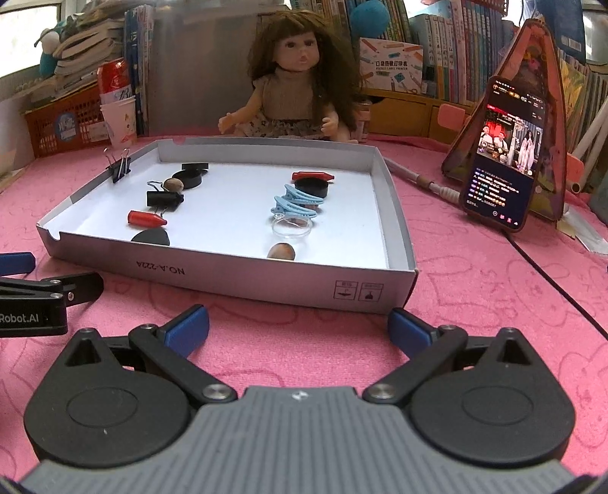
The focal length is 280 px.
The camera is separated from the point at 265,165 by 35 centimeters.
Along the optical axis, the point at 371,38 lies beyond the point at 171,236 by 18 centimeters.
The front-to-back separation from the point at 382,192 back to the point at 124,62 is 11 centimeters.
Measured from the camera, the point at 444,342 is 8 centimeters away.
